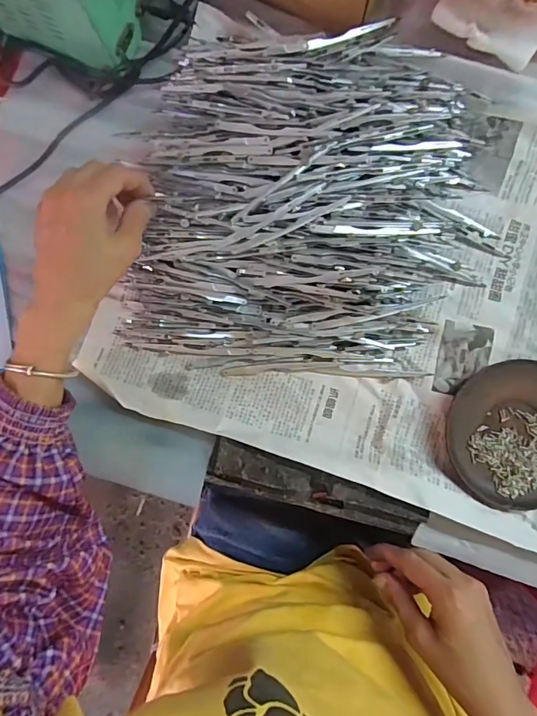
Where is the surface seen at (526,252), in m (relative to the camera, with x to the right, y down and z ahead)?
(0.220, -0.091, 0.378)

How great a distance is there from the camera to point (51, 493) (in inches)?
11.97

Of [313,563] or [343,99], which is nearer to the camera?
[343,99]

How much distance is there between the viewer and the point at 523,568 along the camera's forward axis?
14.52 inches

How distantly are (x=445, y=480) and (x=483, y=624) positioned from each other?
3.99 inches

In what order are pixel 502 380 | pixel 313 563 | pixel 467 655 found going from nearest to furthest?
pixel 467 655
pixel 502 380
pixel 313 563

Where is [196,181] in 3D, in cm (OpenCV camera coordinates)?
(-6.1, -14.9, 36.2)

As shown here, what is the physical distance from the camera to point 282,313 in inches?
14.85

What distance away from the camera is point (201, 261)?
0.365 m

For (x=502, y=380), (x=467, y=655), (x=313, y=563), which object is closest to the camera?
(x=467, y=655)

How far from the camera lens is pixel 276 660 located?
29.8cm

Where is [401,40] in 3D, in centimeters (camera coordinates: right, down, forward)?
(11.8, -28.5, 38.3)

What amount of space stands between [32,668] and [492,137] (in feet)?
1.693

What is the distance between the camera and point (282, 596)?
431 mm

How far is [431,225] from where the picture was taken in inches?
13.91

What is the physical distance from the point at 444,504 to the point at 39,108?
499mm

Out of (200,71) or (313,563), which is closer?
(200,71)

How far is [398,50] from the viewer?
1.194ft

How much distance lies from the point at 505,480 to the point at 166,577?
0.368 metres

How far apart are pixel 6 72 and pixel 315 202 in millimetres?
325

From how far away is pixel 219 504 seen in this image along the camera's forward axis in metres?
0.465

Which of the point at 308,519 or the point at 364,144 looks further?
the point at 308,519

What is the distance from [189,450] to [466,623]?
0.802 feet
